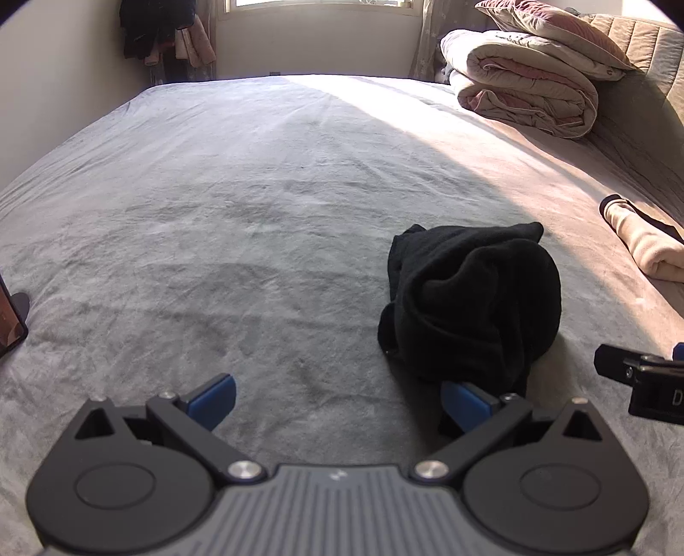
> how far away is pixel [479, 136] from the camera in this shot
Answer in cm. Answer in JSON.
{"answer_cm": 60.6}
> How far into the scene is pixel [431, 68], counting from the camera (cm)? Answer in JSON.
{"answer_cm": 170.4}
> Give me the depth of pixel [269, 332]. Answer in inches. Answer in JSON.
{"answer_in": 9.4}
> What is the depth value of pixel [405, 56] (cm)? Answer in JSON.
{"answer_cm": 179.1}
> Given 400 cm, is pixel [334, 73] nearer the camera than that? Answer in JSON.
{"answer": true}
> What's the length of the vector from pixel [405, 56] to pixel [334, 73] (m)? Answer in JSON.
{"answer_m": 0.548}
